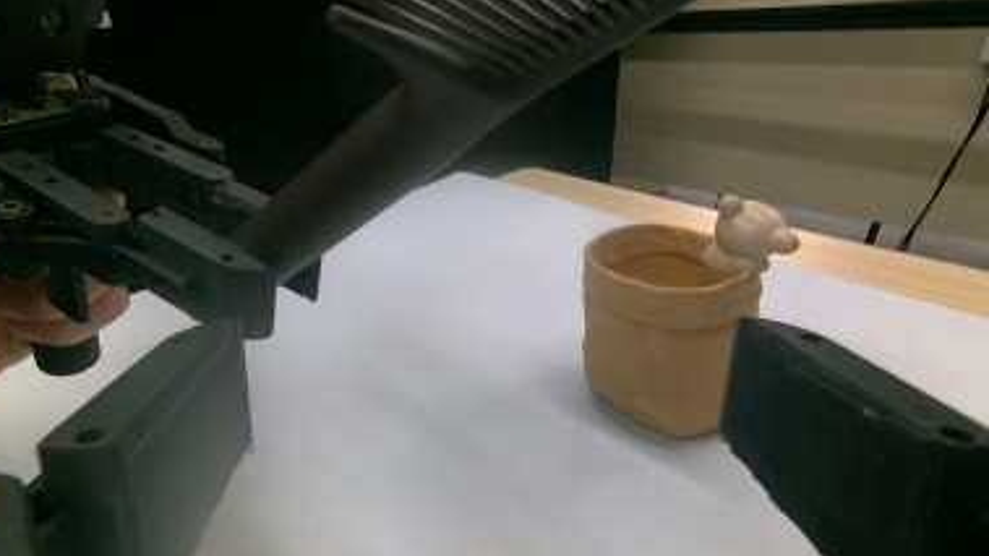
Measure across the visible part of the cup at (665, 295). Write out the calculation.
Real size ≈ 9.5 cm
Edge pixels: (626, 411), (687, 231)
Apparent size = √((687 − 626)² + (411 − 231)²) = 190 px
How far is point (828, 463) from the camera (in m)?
0.072
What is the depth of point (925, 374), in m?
0.278
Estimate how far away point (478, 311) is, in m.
0.386
